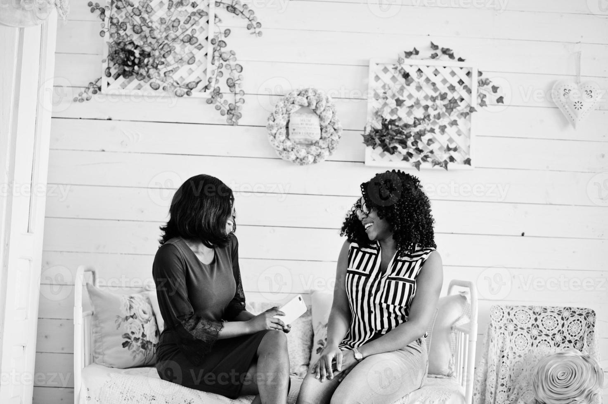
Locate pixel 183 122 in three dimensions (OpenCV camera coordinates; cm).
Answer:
(-54, -36, 246)

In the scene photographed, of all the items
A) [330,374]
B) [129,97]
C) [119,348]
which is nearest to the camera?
[330,374]

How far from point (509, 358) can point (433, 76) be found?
1.27 metres

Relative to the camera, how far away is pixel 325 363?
1714 mm

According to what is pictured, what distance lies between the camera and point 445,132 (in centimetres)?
248

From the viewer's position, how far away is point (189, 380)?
176 centimetres

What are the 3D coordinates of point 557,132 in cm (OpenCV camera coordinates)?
(118, -32, 254)

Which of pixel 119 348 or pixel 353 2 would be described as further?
pixel 353 2

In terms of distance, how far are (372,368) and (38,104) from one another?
1.52 meters

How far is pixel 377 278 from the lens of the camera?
192 cm

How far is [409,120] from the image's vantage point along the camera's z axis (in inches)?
97.5

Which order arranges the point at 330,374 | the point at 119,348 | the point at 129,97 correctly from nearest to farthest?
the point at 330,374 → the point at 119,348 → the point at 129,97

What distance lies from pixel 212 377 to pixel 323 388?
0.35m

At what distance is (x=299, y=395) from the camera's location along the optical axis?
5.48ft

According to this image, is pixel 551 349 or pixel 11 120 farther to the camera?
pixel 551 349

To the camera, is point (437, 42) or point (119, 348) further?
point (437, 42)

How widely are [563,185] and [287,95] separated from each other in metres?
1.34

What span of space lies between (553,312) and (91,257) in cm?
201

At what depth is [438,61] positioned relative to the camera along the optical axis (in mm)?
2488

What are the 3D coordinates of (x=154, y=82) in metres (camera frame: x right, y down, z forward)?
(-0.66, -0.53, 2.42)

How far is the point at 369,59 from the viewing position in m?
2.48

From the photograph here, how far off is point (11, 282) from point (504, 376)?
190 cm

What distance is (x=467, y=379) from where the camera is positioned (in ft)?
6.36
